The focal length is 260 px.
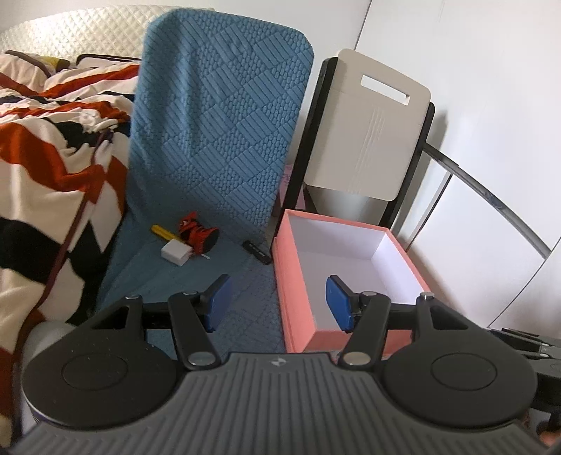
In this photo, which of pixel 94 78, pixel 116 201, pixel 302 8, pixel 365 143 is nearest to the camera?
pixel 116 201

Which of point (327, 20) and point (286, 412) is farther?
point (327, 20)

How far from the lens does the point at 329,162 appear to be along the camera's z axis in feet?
2.02

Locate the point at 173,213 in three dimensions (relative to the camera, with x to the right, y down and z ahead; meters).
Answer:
(-0.261, -0.024, 0.602)

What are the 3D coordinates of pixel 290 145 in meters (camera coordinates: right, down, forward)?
(0.024, -0.191, 0.630)

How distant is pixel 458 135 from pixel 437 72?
0.25 m

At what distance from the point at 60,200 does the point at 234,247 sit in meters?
0.43

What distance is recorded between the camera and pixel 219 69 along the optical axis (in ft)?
1.52

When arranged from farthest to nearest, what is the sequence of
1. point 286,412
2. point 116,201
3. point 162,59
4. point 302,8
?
1. point 302,8
2. point 116,201
3. point 162,59
4. point 286,412

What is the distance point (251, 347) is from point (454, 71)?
2.949 ft

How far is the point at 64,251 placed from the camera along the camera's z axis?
303 mm

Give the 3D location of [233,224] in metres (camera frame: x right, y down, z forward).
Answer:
(-0.119, 0.004, 0.653)

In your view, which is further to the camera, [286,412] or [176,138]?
[176,138]

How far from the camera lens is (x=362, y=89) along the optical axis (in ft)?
1.75

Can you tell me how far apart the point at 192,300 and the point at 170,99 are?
51.7cm

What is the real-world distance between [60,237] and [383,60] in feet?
4.11

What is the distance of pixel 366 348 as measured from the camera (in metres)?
0.07

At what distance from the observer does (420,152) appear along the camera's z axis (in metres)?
0.63

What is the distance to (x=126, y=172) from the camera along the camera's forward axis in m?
0.55

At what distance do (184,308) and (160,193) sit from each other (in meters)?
0.55

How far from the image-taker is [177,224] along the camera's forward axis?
2.020 ft

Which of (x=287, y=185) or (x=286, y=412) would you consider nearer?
(x=286, y=412)

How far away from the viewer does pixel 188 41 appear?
419 mm
